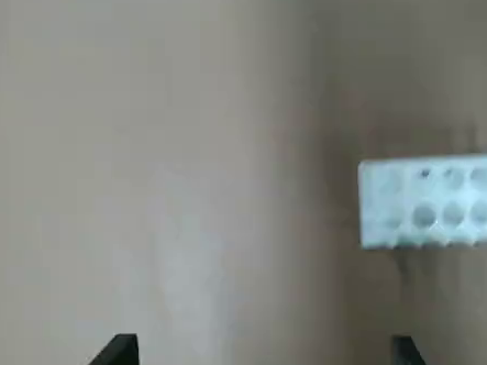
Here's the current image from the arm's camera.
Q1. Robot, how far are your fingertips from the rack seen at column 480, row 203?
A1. 0.322 m

